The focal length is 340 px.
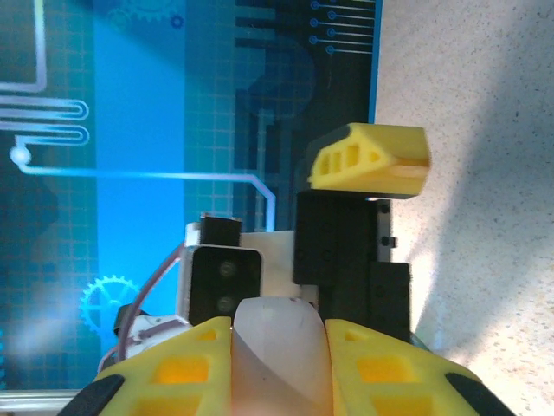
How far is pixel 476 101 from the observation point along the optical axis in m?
0.383

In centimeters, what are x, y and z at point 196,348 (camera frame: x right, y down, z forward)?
(-1.8, 3.0, 7.3)

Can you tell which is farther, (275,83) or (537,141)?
(275,83)

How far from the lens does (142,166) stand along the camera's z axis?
751 mm

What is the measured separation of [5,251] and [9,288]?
8.4 centimetres

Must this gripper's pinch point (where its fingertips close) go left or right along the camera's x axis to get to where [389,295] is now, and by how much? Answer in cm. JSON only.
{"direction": "right", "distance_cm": 5.5}

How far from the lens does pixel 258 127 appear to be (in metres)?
0.759

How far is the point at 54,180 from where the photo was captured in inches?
29.17

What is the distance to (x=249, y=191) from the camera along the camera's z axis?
0.773 m

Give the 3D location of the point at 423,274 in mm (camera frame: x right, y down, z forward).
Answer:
(210, 91, 487)

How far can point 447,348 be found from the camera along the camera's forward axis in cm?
42.1

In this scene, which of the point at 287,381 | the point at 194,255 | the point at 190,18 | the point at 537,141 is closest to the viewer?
the point at 287,381

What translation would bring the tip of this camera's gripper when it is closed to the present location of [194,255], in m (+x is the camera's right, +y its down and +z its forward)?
(-0.044, -0.013, 0.077)

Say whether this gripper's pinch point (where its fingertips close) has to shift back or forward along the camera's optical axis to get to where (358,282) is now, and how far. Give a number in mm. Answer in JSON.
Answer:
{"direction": "forward", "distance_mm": 86}

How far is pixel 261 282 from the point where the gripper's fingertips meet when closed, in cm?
9.2

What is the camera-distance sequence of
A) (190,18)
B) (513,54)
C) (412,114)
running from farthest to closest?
(190,18), (412,114), (513,54)

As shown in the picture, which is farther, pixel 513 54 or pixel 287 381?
pixel 513 54

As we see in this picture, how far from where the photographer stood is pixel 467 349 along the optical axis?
385mm

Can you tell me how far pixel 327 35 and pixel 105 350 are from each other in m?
0.885

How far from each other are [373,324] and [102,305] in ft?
2.554

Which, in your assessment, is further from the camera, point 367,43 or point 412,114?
point 367,43

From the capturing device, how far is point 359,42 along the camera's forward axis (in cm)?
75.5

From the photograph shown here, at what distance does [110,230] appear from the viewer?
762 mm

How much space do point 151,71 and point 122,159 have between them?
202mm

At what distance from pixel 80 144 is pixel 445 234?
736 mm

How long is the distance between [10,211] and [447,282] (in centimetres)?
87.1

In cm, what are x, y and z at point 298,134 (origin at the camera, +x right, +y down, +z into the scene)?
(4.5, -17.3, 76.7)
